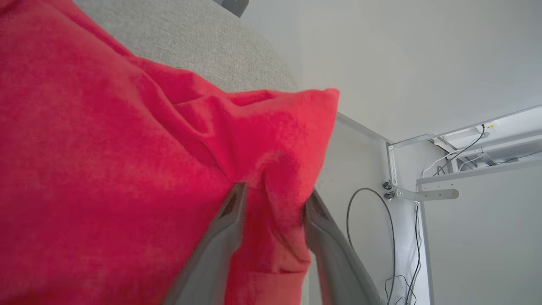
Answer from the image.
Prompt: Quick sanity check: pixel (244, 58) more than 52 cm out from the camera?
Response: No

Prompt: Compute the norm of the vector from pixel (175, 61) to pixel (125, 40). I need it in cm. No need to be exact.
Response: 4

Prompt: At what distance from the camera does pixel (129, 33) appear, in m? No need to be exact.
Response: 0.16

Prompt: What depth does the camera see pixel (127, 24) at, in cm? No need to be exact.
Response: 16

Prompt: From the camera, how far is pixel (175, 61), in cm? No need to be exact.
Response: 18

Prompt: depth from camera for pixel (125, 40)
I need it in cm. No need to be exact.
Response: 16

